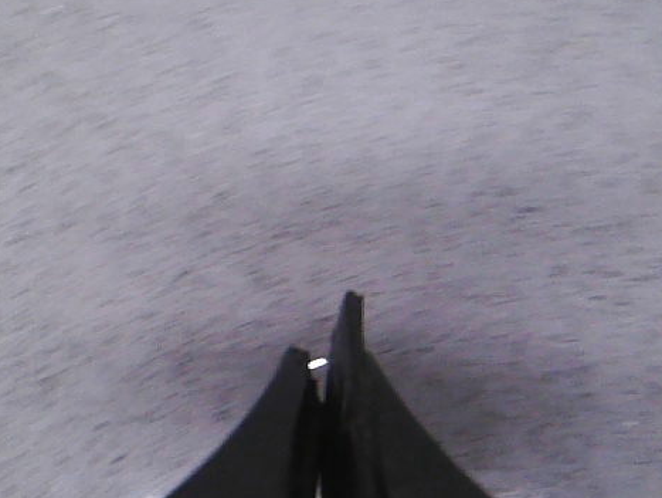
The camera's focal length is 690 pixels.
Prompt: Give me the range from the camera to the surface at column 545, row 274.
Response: 25.6 cm.

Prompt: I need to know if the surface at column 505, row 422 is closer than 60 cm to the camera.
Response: Yes.

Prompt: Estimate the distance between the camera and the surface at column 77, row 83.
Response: 28.5 cm.

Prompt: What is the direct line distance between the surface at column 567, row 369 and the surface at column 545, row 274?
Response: 3.5 cm.

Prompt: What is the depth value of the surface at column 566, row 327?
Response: 25.2 cm.

